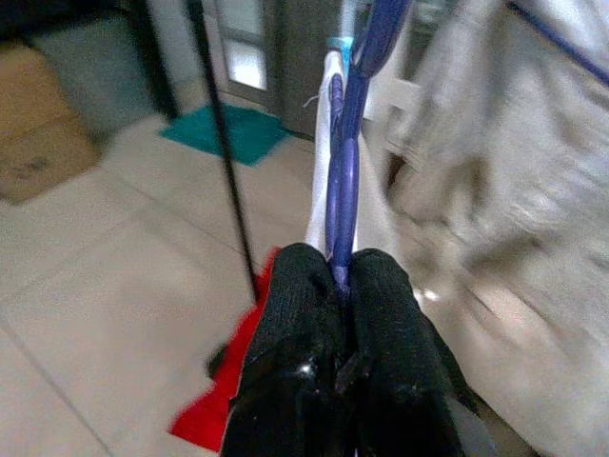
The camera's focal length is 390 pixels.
Q1. Which is further off, point (445, 100) or point (251, 370)?
A1. point (445, 100)

Q2. In this picture, how far from the camera is point (582, 230)?
A2. 30.4 cm

Q3. camera to point (347, 145) distance pls
A3. 9.0 cm

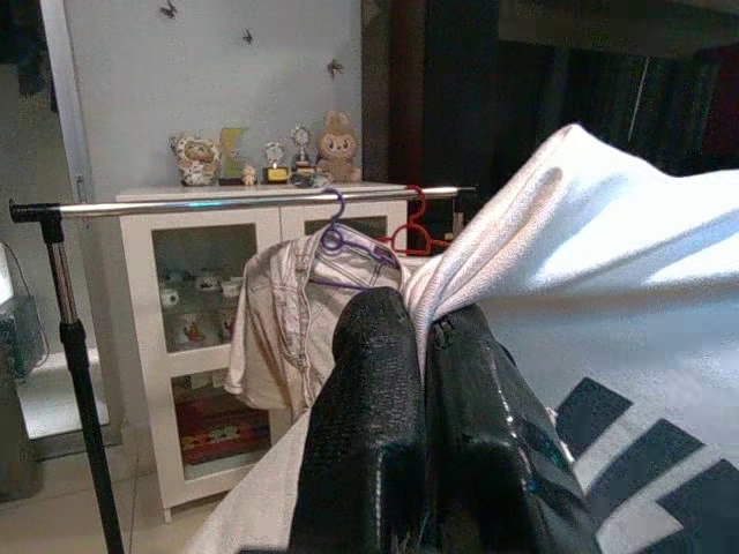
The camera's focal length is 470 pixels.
Q4. Which is further off, point (262, 327) or point (161, 338)?
A4. point (161, 338)

Q5. In this picture, how far from the camera is point (438, 277)?
A5. 8.3 cm

Q6. camera to point (156, 414) distance pls
A6. 105.5 cm

